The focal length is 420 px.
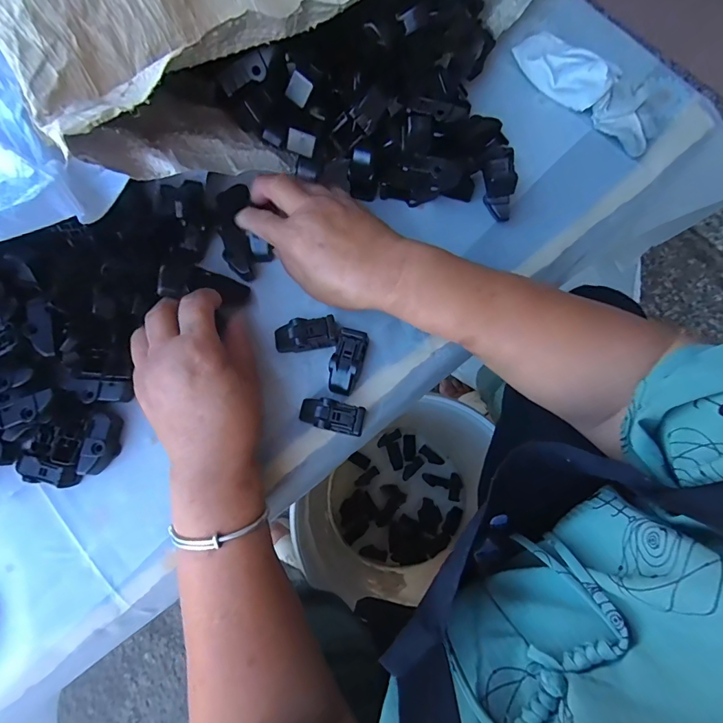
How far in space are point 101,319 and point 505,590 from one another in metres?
0.333

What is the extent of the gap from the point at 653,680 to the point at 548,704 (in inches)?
1.89

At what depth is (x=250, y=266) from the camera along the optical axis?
347 millimetres

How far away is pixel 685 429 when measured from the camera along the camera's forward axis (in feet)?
0.755

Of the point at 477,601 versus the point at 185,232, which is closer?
the point at 477,601

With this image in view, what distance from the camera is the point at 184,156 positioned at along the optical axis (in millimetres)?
268

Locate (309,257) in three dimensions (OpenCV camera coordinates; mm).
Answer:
(-37, -74, 298)

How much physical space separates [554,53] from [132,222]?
398 mm

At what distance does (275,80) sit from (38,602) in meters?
0.408

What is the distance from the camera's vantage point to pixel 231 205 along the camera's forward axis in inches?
14.00

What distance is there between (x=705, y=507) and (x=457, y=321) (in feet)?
0.549

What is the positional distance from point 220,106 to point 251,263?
0.115 meters

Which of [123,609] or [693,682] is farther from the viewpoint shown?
[123,609]

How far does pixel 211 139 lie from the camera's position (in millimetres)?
286

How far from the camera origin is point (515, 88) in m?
0.396

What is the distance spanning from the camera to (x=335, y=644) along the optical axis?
36.6cm

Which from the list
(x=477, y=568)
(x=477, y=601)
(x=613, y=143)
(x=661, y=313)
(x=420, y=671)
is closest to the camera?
(x=420, y=671)

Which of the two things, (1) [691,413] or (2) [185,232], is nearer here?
(1) [691,413]

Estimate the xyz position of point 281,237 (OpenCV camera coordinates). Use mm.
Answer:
(-58, -90, 301)

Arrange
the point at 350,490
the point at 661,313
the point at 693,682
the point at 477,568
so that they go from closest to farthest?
the point at 693,682 < the point at 477,568 < the point at 350,490 < the point at 661,313

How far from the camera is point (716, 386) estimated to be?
0.734ft

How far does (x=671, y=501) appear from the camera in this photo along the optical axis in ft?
0.693

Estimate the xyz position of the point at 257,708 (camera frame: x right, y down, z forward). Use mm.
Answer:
(-60, 199, 240)
